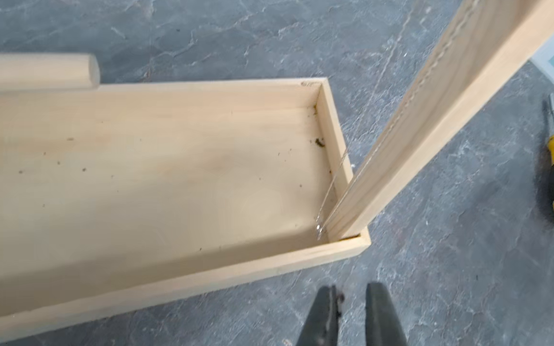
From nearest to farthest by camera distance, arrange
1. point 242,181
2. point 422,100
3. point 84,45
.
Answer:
point 422,100 < point 242,181 < point 84,45

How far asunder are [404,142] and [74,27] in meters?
0.346

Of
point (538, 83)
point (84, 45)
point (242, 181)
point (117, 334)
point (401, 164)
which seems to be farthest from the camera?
point (538, 83)

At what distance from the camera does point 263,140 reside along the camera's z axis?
30.7cm

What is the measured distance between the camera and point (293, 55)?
1.168ft

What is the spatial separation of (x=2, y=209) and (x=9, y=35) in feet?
0.527

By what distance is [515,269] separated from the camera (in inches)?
10.91

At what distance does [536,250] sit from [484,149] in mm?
108

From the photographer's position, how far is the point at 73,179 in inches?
11.09

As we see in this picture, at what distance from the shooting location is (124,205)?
0.277m

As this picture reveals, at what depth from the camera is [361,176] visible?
0.184 meters

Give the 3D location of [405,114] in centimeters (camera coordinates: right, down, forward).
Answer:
(5.5, -2.3, 12.8)

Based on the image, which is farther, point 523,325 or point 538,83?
point 538,83

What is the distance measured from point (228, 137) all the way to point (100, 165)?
0.316ft

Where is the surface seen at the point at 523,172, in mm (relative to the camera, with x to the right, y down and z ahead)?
(280, 2, 321)

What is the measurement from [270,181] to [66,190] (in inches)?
5.76

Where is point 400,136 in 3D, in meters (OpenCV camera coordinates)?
(0.056, -0.015, 0.136)

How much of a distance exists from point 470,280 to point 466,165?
0.369 ft

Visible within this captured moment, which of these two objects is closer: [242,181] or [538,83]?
[242,181]

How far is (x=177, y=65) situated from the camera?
33.5 cm

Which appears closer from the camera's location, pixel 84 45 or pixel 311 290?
pixel 311 290

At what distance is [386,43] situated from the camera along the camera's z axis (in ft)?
1.251

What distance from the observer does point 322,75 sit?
0.349m
